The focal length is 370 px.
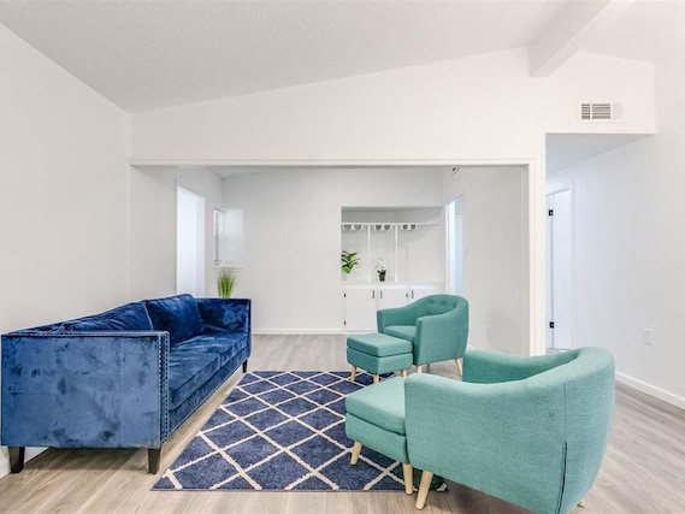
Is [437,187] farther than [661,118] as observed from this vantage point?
Yes

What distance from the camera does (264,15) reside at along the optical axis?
2191 millimetres

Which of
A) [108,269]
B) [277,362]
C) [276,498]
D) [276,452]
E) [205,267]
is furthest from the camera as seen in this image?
[205,267]

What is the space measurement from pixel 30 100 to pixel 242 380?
264cm

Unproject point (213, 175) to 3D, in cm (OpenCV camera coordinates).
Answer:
(-194, -123, 556)

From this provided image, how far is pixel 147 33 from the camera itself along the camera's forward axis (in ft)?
7.18

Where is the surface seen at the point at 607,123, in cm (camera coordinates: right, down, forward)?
(220, -111, 312)

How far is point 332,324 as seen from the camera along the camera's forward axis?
5.84 m

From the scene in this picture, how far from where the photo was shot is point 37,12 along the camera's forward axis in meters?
1.91

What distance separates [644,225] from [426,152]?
1.99 m

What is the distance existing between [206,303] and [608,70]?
4188 mm

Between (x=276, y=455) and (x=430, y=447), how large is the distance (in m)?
1.00

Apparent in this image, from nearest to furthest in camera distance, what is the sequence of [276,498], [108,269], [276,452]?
[276,498] → [276,452] → [108,269]

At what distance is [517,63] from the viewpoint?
3.12 m

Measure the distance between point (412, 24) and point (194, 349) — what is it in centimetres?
286

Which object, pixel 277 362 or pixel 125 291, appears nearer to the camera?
pixel 125 291

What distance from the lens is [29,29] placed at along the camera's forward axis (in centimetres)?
203

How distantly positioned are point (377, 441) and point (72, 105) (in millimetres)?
2908

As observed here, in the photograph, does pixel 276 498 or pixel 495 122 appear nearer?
pixel 276 498

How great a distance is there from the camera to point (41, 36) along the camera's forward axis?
210 centimetres

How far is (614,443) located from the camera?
7.75 ft

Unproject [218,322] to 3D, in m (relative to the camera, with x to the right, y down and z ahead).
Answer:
(-1.25, 0.66, 3.73)

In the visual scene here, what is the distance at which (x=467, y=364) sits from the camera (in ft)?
7.03
